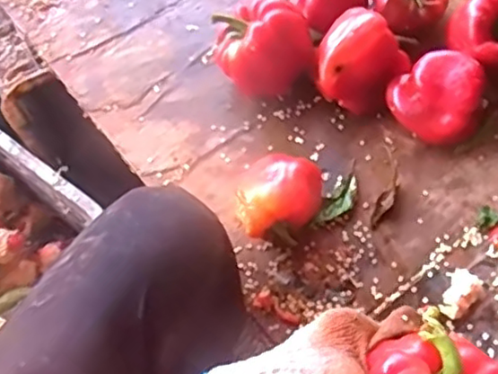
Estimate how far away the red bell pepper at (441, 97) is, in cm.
63.3
